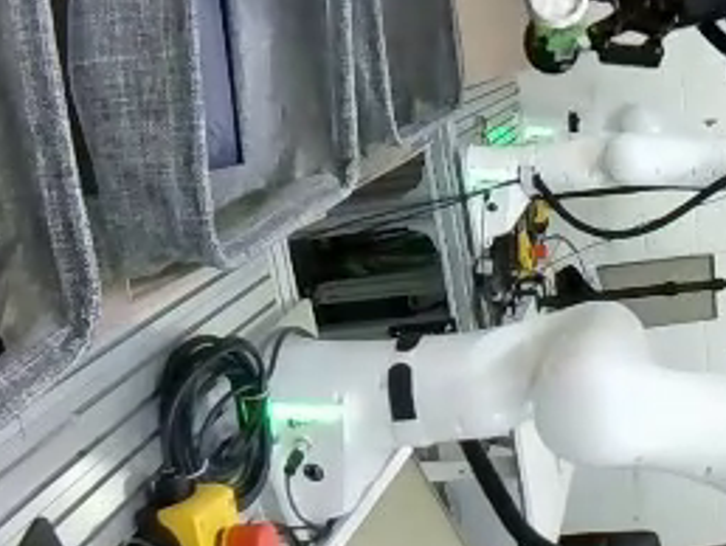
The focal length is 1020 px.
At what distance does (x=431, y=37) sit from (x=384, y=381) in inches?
14.54

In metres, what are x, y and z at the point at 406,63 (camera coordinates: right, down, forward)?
(0.043, -0.223, 1.072)

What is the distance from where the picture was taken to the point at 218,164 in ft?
2.24

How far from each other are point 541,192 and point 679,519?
7.230 ft

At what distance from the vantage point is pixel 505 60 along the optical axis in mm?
2330

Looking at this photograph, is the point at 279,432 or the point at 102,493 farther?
the point at 279,432

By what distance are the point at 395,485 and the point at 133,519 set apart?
487mm

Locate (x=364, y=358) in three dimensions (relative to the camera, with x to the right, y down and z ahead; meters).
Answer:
(0.001, 0.085, 1.013)

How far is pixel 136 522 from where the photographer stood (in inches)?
31.60

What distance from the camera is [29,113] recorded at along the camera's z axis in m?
0.40

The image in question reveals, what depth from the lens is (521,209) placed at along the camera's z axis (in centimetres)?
219.3

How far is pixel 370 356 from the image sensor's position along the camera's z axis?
39.95 inches

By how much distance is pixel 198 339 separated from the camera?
36.31 inches

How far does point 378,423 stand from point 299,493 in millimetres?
116

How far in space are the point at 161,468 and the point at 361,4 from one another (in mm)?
418

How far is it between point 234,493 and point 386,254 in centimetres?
145.7

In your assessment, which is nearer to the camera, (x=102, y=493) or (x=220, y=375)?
(x=102, y=493)

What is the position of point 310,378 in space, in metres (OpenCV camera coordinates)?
(-0.053, 0.104, 1.016)

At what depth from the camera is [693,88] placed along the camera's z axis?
131.98 inches

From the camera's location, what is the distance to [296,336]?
1.08 metres
